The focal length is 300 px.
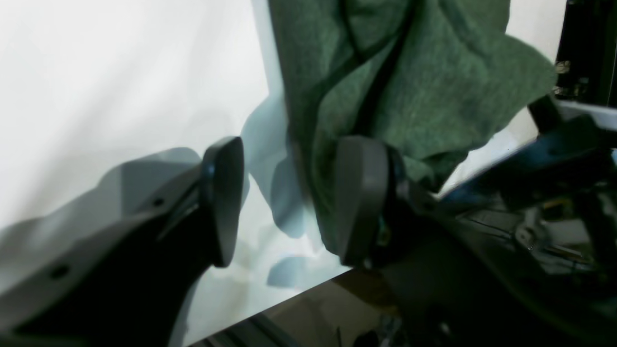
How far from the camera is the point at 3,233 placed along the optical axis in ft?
0.32

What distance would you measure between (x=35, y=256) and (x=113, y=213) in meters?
0.03

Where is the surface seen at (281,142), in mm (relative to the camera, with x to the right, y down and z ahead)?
(-15, -17, 171)

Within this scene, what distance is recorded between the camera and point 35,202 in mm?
101

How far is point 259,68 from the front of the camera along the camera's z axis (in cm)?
15.0

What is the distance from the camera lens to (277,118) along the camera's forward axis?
0.16 meters

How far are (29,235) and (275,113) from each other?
0.11 meters

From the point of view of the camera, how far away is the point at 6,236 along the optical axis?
97mm

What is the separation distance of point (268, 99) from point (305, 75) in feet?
0.08

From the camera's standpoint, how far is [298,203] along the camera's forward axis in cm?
19.1

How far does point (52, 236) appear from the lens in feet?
0.35

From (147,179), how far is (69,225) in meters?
0.03

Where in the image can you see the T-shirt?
[412, 82]

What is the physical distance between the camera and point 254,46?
14.6 centimetres

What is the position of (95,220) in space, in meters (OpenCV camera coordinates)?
(-0.082, 0.018, 0.114)
